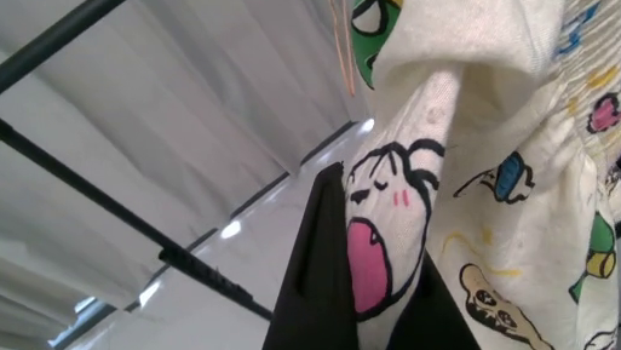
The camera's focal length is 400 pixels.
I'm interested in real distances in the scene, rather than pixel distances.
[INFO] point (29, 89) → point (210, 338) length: 1.0 m
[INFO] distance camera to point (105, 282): 1.6 m
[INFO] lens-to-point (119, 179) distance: 1.5 m
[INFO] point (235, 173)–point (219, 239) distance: 0.3 m
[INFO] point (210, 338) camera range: 1.5 m
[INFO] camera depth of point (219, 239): 1.8 m
